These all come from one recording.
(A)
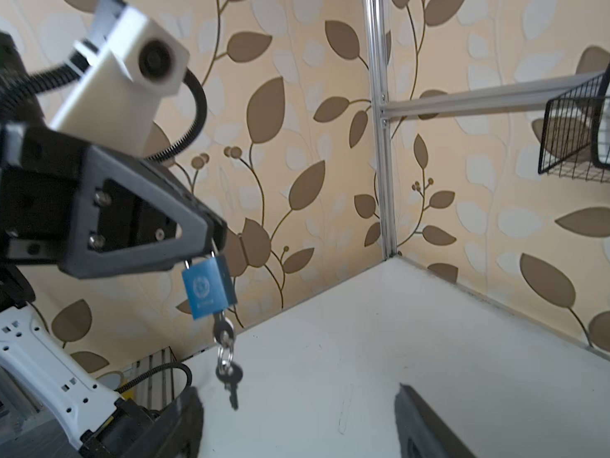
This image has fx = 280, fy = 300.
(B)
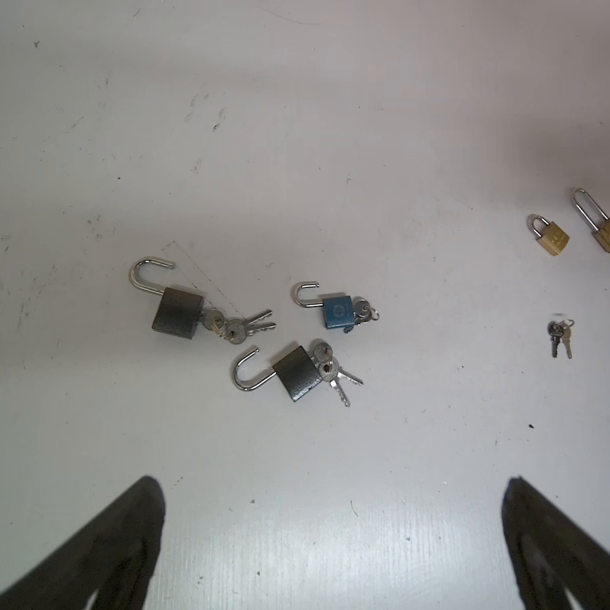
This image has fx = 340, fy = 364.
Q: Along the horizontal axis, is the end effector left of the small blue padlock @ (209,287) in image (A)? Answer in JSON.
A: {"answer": false}
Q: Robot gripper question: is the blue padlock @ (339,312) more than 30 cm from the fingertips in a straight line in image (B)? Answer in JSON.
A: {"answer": false}
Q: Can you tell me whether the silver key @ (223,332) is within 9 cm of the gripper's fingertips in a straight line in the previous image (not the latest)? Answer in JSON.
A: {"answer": true}
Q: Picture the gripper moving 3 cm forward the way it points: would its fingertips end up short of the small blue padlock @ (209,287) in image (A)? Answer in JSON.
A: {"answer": true}
